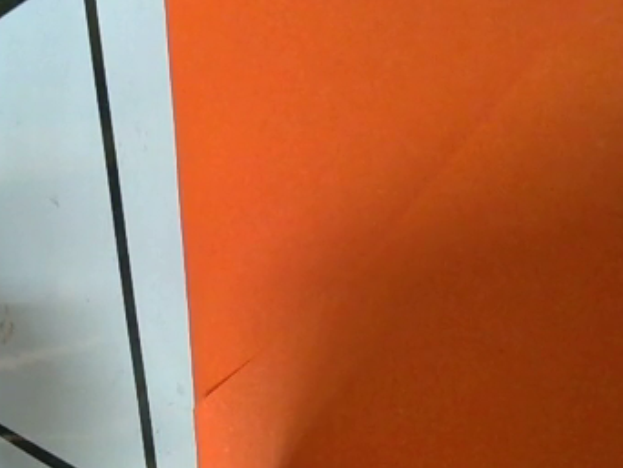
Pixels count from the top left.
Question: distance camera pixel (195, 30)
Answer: approx. 3.7 in

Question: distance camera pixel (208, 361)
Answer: approx. 4.0 in

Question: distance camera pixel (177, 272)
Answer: approx. 4.3 in

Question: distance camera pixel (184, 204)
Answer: approx. 4.0 in

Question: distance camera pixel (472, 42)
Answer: approx. 2.6 in

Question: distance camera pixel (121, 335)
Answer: approx. 5.0 in

